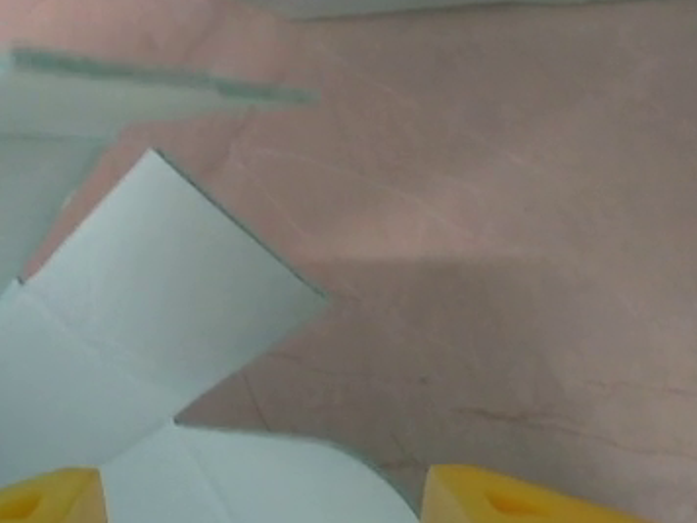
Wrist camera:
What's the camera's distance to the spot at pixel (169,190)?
About 0.110 meters
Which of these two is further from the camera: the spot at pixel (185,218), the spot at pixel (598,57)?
The spot at pixel (598,57)
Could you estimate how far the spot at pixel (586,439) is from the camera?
About 0.147 meters
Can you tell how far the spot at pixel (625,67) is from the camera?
About 0.141 meters
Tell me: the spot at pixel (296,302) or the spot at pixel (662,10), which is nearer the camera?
The spot at pixel (296,302)
